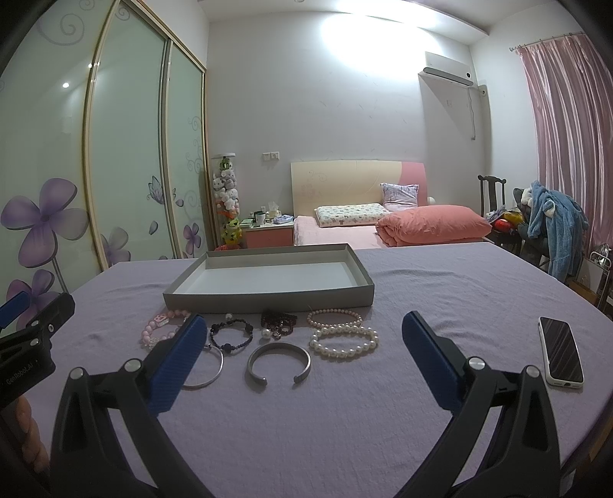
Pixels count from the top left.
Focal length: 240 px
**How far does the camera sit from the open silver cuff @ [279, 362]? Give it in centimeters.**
The open silver cuff @ [279, 362] sits 23.6cm from the camera.

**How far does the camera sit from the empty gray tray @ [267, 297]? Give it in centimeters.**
The empty gray tray @ [267, 297] sits 31.7cm from the camera.

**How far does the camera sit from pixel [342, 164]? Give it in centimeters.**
Pixel [342, 164] sits 224.0cm from the camera.

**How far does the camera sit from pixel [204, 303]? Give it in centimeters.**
Pixel [204, 303] sits 32.1cm from the camera.

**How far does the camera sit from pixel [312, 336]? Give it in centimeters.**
Pixel [312, 336] sits 27.1cm from the camera.

